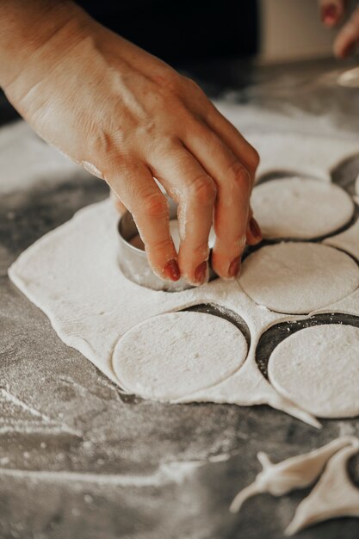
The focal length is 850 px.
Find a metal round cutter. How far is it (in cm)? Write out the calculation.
Position in the image: (139, 257)
Edge pixels: (121, 216), (167, 291)
Size in the image = sqrt((167 - 121)^2 + (291 - 216)^2) = 88 px
Real size: about 4.9 cm
Distance = focal length * real size / size in the image = 850 * 4.9 / 88 = 47.3 cm
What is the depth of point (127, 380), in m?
0.42
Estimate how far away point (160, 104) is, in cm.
44.1
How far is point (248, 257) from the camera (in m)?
0.48
